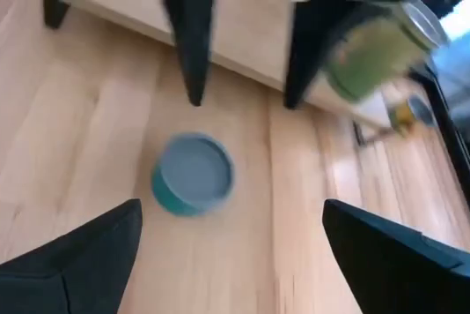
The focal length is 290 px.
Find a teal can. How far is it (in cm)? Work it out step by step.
Position in the image: (193, 170)
Endpoints: (173, 212), (214, 141)
Size in pixels = √((214 - 173)² + (212 - 141)²) = 82 px
True size ≈ 6.8 cm
Distance = focal length · true size / size in pixels = 290 · 6.8 / 82 = 24.0 cm
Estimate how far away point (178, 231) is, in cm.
23.5
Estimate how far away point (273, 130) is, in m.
0.332
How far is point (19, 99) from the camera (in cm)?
22.2
